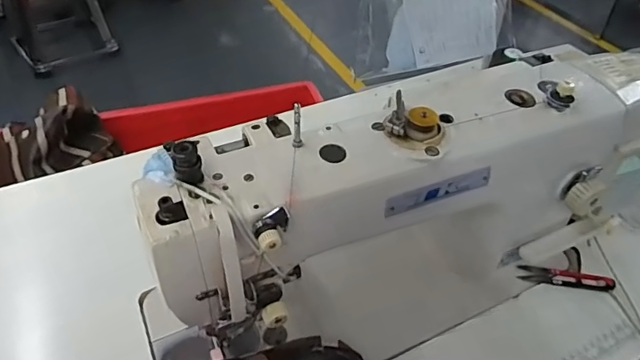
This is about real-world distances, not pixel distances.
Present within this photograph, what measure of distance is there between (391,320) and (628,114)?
13.35 inches

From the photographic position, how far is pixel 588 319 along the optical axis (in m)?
0.553

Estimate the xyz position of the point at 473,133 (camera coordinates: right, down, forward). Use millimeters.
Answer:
(134, -41, 423)

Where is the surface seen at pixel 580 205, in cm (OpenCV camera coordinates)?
(26.7, 2.5, 49.9)

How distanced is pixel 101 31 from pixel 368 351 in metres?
2.156

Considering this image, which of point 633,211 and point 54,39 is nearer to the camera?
point 633,211

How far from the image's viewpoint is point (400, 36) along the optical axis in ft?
2.458

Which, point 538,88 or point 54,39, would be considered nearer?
point 538,88

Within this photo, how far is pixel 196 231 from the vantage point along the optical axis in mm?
344

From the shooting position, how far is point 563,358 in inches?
20.46

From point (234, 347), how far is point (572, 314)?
371 millimetres

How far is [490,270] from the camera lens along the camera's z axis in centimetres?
58.0

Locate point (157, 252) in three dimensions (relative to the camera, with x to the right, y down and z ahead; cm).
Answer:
(-10.6, 4.7, 33.7)

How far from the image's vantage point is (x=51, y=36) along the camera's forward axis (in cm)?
214.6

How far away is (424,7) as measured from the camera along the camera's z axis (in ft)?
2.441

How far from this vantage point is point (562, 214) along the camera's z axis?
1.699 ft

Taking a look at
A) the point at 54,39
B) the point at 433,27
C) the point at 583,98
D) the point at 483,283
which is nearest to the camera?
the point at 583,98

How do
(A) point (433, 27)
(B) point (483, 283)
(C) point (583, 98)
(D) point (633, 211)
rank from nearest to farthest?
(C) point (583, 98) → (B) point (483, 283) → (D) point (633, 211) → (A) point (433, 27)

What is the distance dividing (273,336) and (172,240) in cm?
22.9

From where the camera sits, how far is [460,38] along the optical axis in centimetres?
78.0

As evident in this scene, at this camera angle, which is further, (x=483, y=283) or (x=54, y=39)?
(x=54, y=39)

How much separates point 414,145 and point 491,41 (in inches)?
19.02

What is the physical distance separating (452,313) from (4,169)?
3.236 ft
